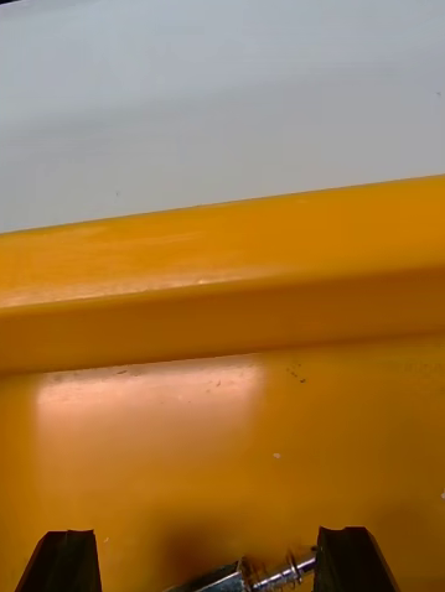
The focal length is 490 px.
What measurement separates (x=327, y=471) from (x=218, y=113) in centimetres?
11.8

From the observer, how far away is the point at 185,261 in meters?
0.083

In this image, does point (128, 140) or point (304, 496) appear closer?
point (304, 496)

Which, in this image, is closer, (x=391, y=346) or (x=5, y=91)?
(x=391, y=346)

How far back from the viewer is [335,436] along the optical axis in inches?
5.36

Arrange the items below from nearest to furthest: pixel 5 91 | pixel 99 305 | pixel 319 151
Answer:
pixel 99 305, pixel 319 151, pixel 5 91

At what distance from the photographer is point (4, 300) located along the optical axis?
8.5 cm

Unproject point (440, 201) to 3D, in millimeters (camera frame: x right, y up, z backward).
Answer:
(35, 15, -80)

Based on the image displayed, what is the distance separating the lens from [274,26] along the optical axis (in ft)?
0.558

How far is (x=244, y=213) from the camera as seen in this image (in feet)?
0.273

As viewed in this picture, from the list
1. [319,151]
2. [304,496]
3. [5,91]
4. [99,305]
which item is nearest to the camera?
[99,305]

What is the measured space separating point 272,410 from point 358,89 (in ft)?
0.349

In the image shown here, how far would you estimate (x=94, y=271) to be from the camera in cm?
8.4

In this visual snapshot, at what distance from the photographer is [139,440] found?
5.62 inches

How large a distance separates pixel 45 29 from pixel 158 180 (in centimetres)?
7.9

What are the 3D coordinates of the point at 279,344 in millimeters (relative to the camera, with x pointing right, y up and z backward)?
(16, -14, -138)

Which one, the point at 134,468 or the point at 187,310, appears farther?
the point at 134,468

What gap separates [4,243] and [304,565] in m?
0.111

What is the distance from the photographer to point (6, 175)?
171mm

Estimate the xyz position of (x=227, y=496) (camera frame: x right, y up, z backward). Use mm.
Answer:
(1, -57, -136)

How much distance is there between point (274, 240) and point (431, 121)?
0.339ft

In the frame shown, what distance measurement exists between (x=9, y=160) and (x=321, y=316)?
128 millimetres

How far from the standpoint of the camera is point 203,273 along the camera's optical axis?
3.23 inches
